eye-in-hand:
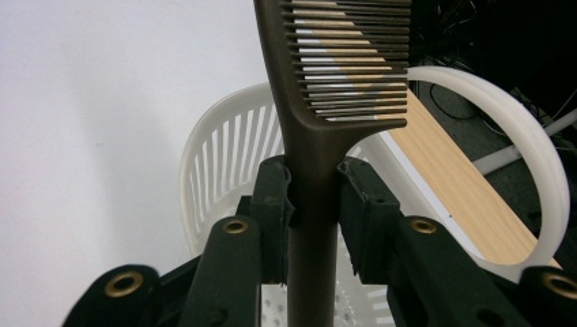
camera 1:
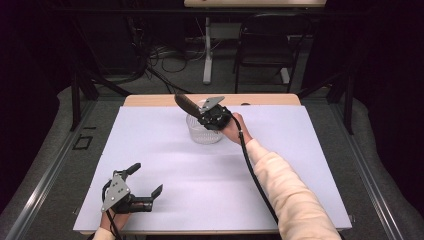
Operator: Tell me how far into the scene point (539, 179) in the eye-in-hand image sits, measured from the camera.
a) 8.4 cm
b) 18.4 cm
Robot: a
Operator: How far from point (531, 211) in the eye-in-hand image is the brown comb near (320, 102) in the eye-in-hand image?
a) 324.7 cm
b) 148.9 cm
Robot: b
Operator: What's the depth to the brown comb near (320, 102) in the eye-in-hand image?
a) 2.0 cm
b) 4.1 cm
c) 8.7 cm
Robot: c
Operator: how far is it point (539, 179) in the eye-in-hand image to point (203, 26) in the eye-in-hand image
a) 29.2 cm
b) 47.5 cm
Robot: a
